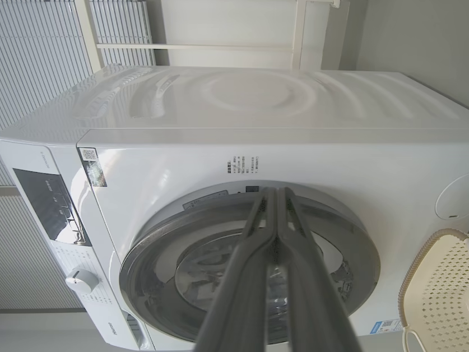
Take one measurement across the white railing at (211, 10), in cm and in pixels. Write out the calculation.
Actual span: about 87.6 cm
Opposite edges: (77, 10), (305, 10)
Apparent span = 305 - 77 = 228 px
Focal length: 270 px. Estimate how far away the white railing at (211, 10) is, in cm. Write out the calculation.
Distance = focal length * actual span / apparent span = 270 * 87.6 / 228 = 103.7 cm
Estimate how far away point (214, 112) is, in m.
0.492
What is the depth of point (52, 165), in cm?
40.2
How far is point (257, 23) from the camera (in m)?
1.207
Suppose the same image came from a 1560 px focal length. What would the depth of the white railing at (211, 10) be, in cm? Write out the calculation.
Distance = focal length * actual span / apparent span = 1560 * 87.6 / 228 = 599.4 cm
